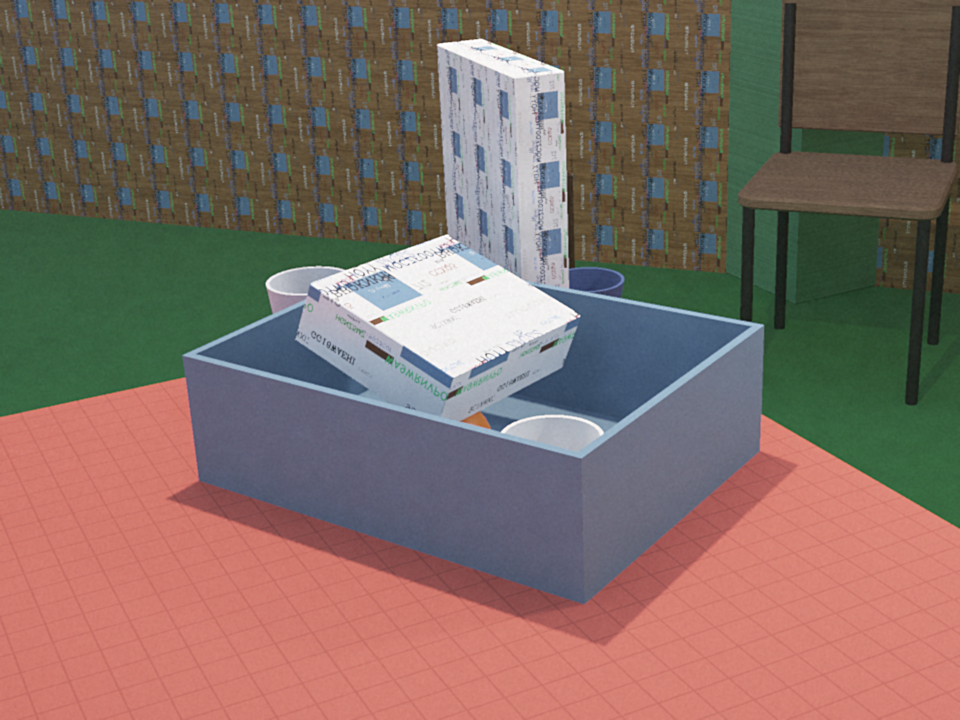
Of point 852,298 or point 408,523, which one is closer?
point 408,523

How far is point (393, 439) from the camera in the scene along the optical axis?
1.15 meters

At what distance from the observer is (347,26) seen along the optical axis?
4369 millimetres

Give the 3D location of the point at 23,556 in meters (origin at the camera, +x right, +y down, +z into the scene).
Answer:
(-0.370, 0.159, 1.192)

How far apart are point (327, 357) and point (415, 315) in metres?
0.08

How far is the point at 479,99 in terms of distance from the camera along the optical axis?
143.4 centimetres

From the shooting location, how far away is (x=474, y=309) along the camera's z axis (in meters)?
1.27

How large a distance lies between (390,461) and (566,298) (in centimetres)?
29.6

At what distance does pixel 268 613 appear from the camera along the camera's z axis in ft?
3.59

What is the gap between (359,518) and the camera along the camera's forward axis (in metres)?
1.20

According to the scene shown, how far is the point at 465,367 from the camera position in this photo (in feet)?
3.89

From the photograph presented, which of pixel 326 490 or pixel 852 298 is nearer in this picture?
pixel 326 490

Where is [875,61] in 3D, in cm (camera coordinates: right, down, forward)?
(92.5, -69.8, 344.1)

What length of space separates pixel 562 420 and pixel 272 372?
301 millimetres

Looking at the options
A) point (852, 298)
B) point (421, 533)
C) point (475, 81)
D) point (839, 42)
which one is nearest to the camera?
point (421, 533)

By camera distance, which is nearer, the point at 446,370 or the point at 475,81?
the point at 446,370

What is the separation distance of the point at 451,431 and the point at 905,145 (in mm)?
3044

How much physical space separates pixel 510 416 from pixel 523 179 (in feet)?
0.73

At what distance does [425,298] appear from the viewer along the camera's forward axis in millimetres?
1263

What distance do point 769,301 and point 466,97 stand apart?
2.62m

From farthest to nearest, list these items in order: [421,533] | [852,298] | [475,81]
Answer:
1. [852,298]
2. [475,81]
3. [421,533]

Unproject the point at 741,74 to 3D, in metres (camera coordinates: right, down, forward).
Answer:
(0.698, -0.762, 3.927)

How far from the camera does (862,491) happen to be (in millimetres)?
1231
